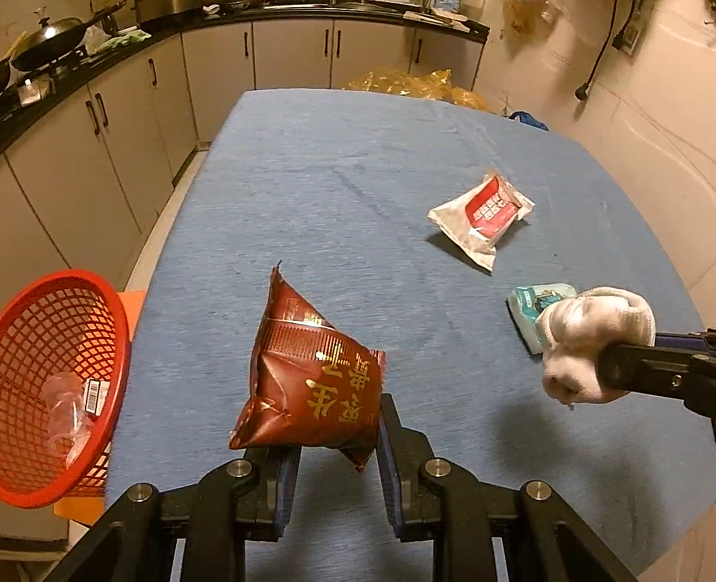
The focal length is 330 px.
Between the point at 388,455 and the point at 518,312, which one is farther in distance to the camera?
the point at 518,312

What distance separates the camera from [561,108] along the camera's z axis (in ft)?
2.524

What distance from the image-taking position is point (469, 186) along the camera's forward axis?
348 millimetres

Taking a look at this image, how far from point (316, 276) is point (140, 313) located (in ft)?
0.439

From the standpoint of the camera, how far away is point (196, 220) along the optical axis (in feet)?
0.866

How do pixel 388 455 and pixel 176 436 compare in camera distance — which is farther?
pixel 176 436

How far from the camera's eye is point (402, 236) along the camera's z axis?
279 mm

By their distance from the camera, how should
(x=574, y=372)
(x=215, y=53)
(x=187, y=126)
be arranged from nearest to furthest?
(x=574, y=372), (x=215, y=53), (x=187, y=126)

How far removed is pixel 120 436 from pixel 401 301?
0.690ft

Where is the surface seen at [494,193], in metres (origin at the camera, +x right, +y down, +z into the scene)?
(0.126, -0.091, 0.280)

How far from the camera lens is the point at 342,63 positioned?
1291mm

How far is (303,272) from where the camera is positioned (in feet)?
0.795

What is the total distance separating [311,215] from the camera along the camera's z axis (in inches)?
11.13

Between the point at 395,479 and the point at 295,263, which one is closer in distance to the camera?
the point at 395,479

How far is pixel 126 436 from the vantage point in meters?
0.150

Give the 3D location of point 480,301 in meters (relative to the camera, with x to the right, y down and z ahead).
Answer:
(0.095, 0.007, 0.248)

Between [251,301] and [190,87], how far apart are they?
167.8 cm

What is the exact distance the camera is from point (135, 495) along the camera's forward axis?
0.055 meters

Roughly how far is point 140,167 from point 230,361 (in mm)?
1253

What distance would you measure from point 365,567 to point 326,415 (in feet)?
0.407

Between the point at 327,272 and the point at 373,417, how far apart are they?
0.161 metres

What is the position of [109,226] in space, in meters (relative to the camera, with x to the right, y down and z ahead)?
(-0.832, -0.239, 0.885)

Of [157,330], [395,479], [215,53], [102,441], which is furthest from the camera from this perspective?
[215,53]
